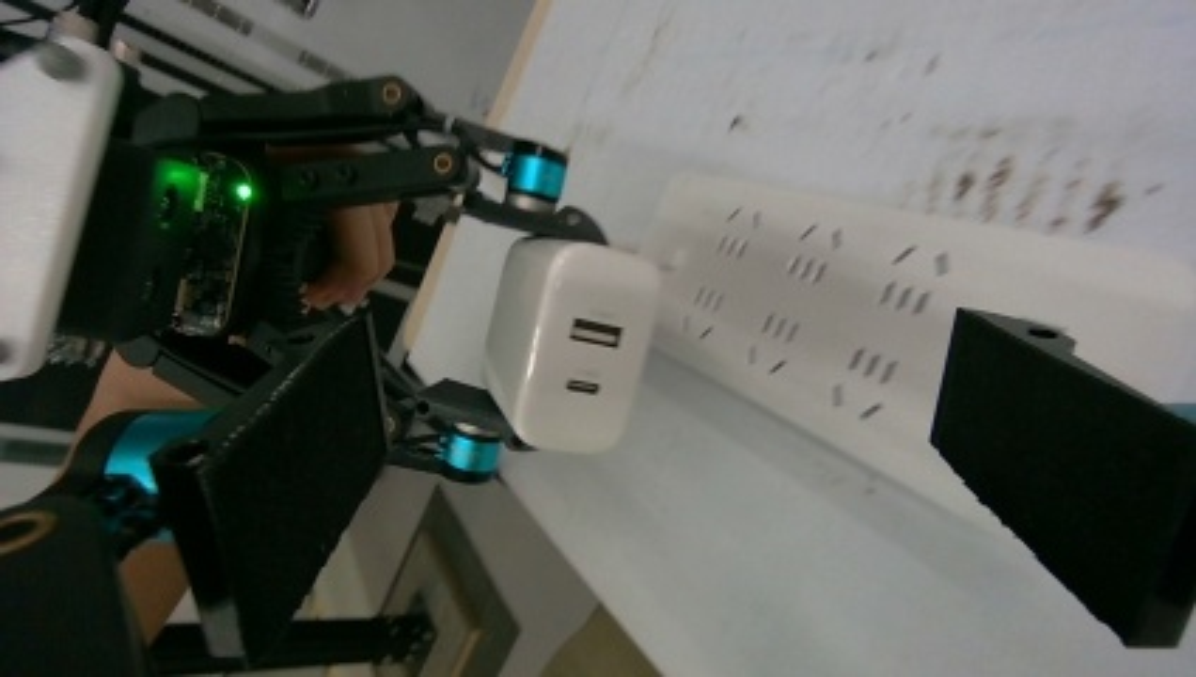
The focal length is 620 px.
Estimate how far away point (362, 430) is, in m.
0.09
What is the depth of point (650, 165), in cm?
38.2
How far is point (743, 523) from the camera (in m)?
0.26
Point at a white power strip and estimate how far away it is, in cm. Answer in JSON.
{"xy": [819, 286], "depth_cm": 23.3}
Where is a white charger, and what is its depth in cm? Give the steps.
Position in the image: (579, 289)
Edge pixels: (544, 446), (591, 243)
Span in pixels = √((591 − 544)² + (446 − 243)²) = 208 px
True span ≈ 4.6 cm
Depth = focal length × true span ÷ span in pixels = 620 × 4.6 ÷ 208 = 13.7 cm
